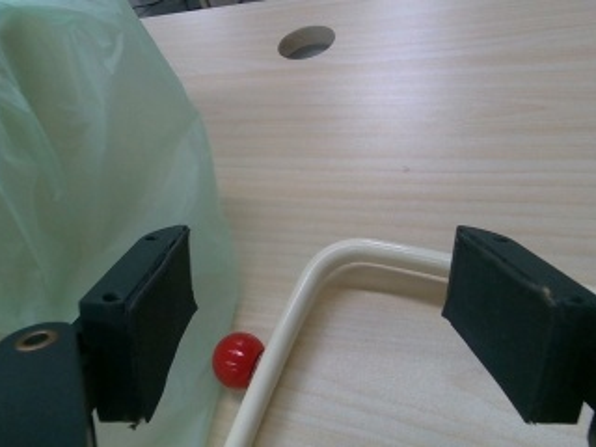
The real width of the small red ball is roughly 2.0 cm.
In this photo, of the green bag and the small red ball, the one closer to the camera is the green bag.
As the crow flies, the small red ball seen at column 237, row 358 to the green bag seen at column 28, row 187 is 10.6 cm.
